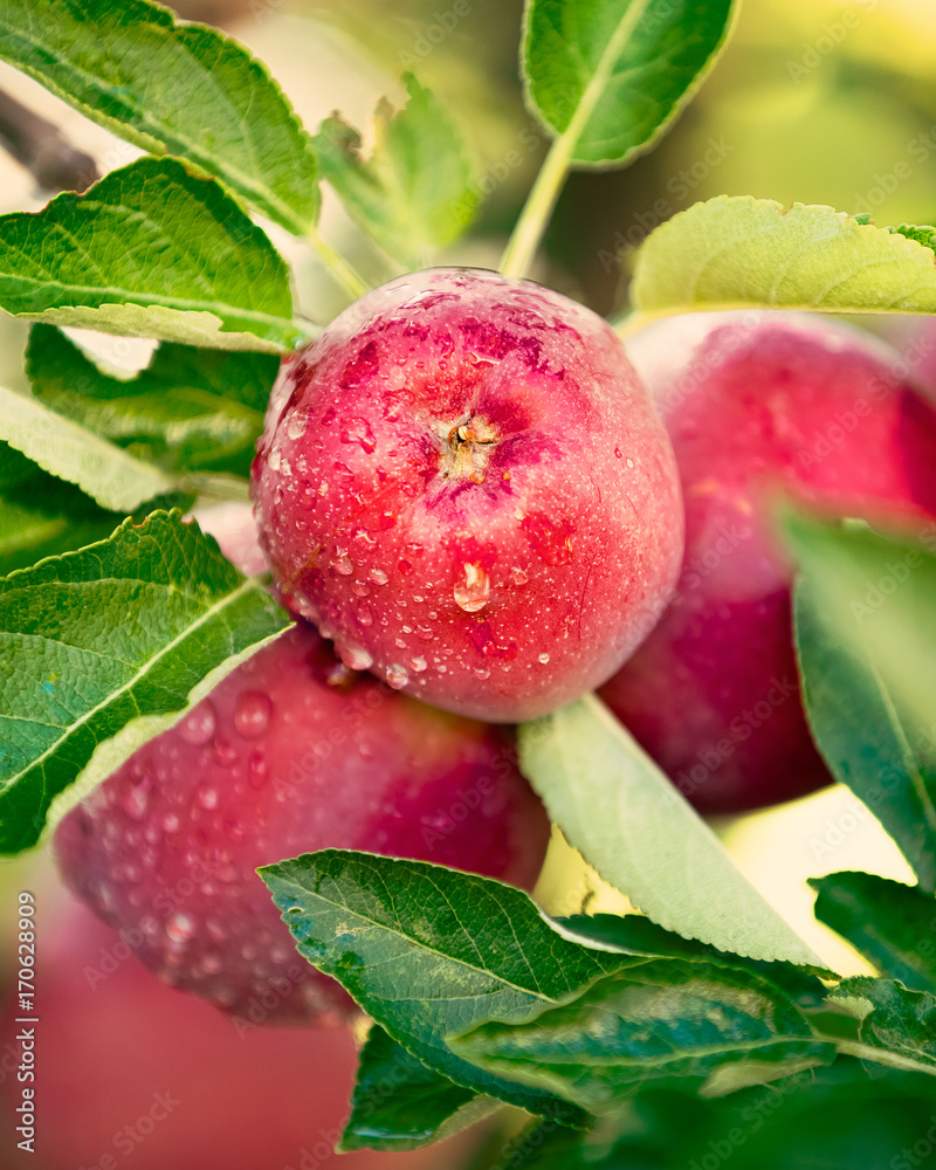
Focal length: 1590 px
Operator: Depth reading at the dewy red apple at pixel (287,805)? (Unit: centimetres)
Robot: 26.4cm
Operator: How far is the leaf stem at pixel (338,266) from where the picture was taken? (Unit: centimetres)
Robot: 26.8cm
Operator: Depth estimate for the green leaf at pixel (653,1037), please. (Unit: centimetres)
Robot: 21.8cm
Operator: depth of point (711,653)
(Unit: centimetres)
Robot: 28.4cm
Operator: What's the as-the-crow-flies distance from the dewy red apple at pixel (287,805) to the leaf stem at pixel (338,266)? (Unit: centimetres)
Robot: 9.1cm
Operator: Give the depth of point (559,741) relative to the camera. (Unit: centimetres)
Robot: 26.3cm
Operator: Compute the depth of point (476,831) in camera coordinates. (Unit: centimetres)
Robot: 27.1cm
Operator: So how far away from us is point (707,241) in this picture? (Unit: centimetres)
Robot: 24.5cm
